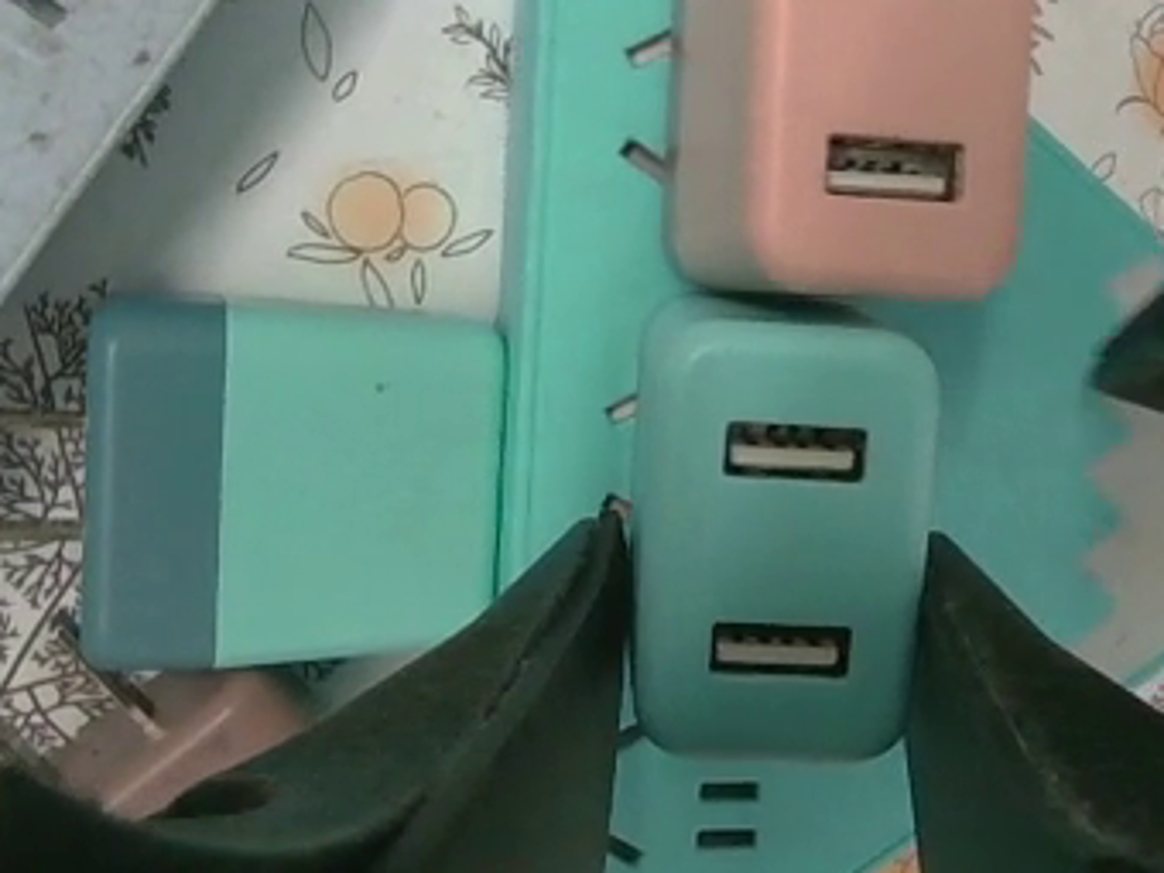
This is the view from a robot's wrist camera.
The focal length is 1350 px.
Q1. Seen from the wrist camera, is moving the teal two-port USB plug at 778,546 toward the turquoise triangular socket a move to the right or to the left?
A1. left

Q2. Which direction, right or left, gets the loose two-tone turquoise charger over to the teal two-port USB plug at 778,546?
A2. right

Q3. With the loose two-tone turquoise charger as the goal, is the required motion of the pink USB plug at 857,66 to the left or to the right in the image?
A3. left

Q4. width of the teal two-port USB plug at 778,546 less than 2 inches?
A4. yes

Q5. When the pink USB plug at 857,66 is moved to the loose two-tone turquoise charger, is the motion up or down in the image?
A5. down

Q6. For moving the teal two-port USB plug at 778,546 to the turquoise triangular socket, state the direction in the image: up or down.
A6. up

